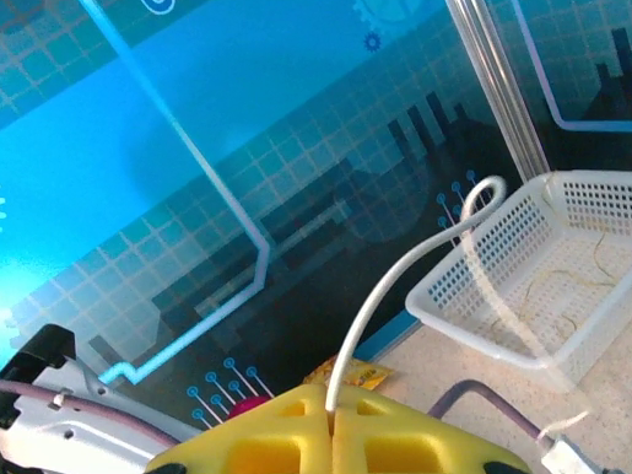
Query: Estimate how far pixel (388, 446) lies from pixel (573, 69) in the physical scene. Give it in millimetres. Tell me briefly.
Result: Approximately 795mm.
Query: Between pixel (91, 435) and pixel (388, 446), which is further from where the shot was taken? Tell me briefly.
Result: Farther: pixel (91, 435)
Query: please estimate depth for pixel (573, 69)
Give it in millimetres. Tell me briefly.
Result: Roughly 710mm.
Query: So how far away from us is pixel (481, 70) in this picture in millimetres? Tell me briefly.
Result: Pixel (481, 70) sits about 827mm away.
